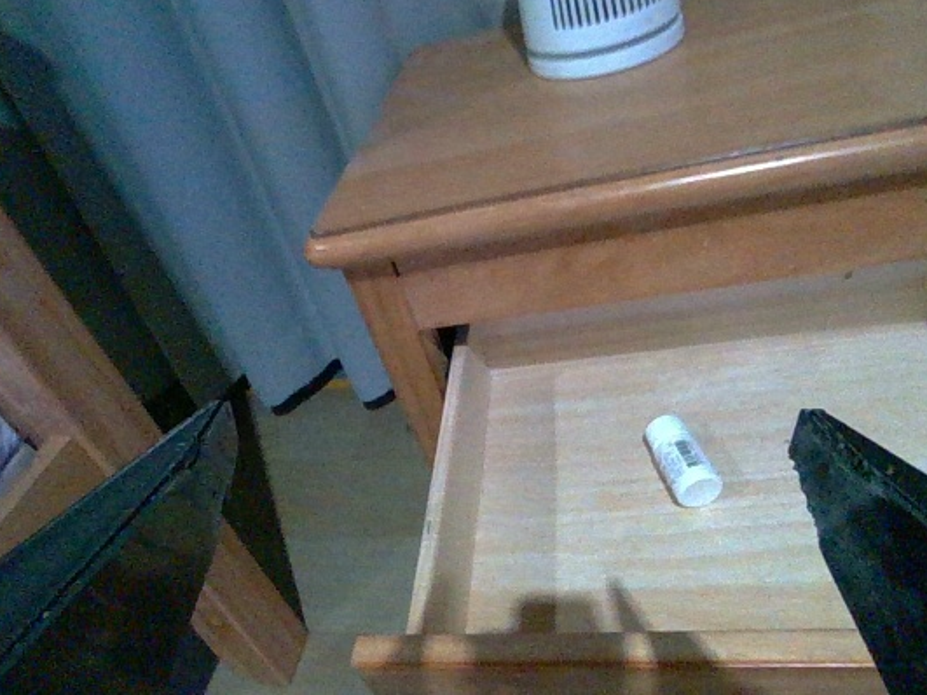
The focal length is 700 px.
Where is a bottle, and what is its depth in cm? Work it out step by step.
Pixel: (681, 463)
Opposite edges: (655, 418), (707, 505)
Size in the image = √((707 − 655)² + (505 − 418)²) = 101 px
Physical size ≈ 6.7 cm
Depth = focal length × physical size ÷ size in the image = 700 × 6.7 ÷ 101 = 46.4 cm
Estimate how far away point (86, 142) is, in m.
0.878
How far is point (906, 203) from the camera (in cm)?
38.2
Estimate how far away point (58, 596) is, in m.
0.065
